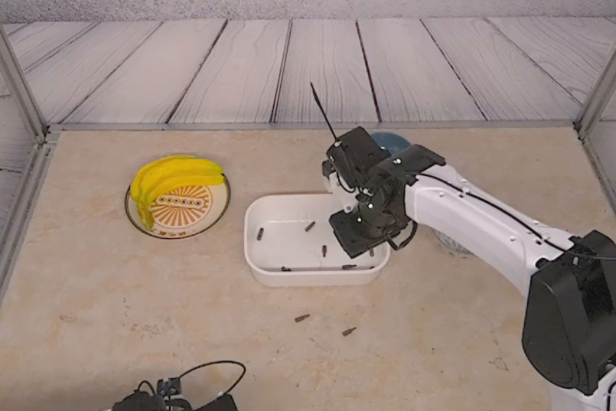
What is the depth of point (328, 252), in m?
1.02
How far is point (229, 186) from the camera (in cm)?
111.5
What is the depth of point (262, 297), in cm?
97.9
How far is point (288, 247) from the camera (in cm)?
102.7
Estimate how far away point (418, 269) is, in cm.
101.0
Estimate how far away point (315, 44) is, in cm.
111.8
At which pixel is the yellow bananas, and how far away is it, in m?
(153, 177), 1.075 m
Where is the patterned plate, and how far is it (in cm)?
(178, 213), 108.3 cm
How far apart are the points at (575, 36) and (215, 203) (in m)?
0.76
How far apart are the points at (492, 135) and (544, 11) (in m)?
0.27
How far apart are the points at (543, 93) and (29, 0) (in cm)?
103.1
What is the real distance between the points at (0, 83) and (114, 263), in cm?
43.2
